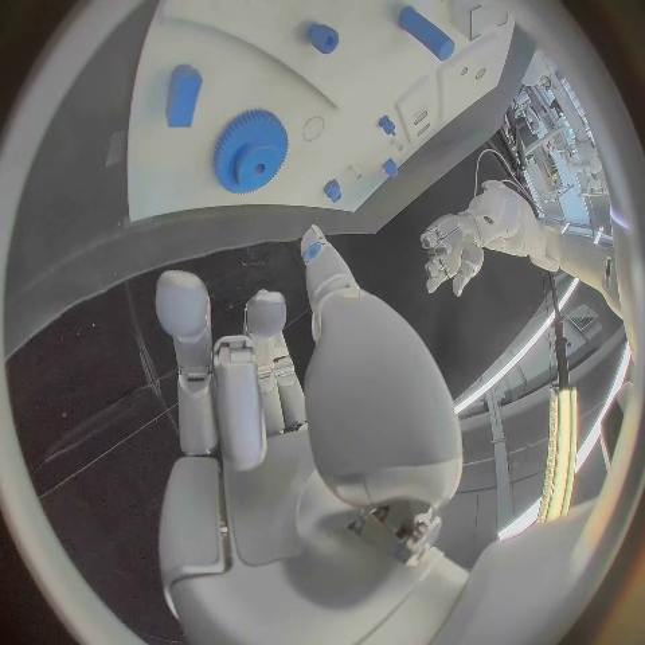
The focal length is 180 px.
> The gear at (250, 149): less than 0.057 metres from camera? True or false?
false
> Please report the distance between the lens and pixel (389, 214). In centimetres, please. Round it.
Approximately 58 centimetres.
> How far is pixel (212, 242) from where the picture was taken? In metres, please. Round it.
Close to 0.19 metres.
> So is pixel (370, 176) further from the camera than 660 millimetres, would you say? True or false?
false
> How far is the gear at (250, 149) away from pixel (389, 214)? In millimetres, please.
Best guess: 606 millimetres.
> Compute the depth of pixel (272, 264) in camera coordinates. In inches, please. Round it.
32 inches, roughly.
